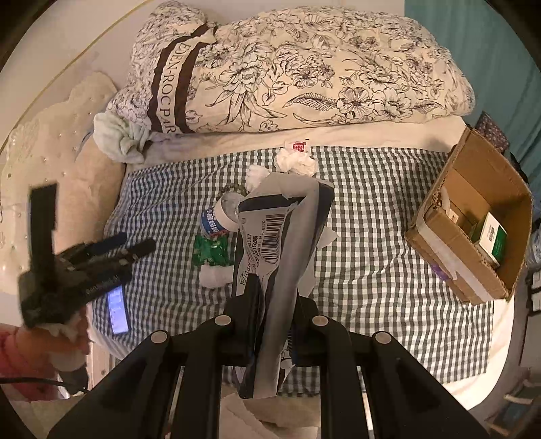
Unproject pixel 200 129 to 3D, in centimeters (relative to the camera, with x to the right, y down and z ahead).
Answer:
(-18.1, -24.9, 47.3)

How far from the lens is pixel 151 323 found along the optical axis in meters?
0.357

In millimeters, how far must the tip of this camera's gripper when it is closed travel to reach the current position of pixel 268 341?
47

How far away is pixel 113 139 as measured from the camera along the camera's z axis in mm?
480

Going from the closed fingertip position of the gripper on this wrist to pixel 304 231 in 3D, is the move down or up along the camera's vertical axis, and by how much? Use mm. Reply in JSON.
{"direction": "up", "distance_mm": 34}

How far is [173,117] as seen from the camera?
0.427 m

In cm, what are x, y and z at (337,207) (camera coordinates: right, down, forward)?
(12.7, -3.6, 37.8)

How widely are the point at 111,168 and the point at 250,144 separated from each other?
0.470 m

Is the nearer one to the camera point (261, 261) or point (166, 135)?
point (261, 261)

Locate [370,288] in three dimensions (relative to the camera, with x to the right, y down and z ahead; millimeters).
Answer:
(166, 103, 307)

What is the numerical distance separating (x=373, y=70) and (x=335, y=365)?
0.565m

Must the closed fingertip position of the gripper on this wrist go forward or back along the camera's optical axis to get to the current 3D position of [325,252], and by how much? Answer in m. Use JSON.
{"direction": "forward", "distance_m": 0.221}

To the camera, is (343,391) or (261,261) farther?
(261,261)

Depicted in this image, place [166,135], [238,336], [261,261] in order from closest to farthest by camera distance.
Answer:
[238,336], [261,261], [166,135]

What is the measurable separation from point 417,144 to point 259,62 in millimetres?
420

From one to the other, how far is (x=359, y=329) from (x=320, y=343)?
281 millimetres

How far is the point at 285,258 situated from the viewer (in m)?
0.091

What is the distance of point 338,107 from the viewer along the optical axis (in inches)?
15.65

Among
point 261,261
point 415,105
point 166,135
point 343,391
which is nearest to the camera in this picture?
point 343,391

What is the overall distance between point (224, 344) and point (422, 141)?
0.553 meters

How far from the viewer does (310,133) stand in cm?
46.1

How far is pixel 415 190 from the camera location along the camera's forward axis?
35.1 centimetres

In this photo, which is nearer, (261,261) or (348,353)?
(348,353)

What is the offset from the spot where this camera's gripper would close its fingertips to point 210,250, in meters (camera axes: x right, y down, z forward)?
(-0.115, 0.008, 0.252)

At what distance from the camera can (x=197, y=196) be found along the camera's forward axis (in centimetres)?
46.0

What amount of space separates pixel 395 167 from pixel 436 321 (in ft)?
1.052

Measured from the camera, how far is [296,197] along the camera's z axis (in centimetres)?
10.2
